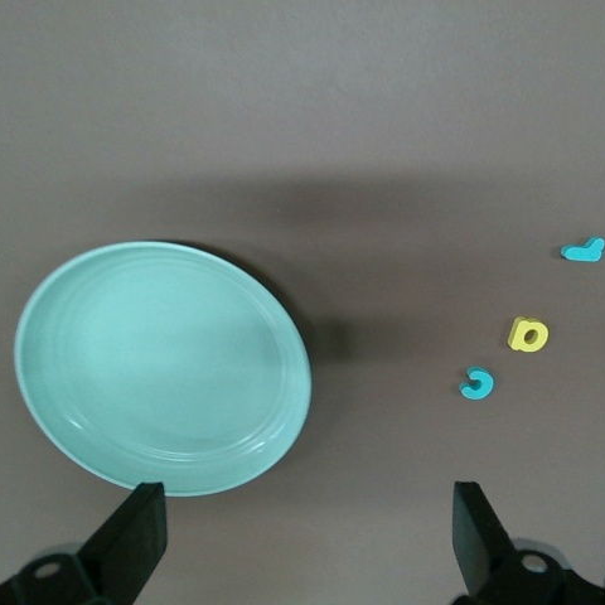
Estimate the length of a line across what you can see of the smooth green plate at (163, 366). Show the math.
Real size ≈ 19.5 cm
Opposite edges: (15, 340), (309, 394)
Size in the image = √((309 - 15)² + (394 - 340)²) = 299 px
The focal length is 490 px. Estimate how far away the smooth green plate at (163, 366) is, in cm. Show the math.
Depth = focal length × real size / size in the image = 490 × 19.5 / 299 = 32.0 cm
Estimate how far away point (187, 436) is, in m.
0.373
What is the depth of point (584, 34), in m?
0.286
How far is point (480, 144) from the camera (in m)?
0.307
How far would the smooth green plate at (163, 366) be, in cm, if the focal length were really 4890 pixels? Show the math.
Depth = focal length × real size / size in the image = 4890 × 19.5 / 299 = 318.9 cm
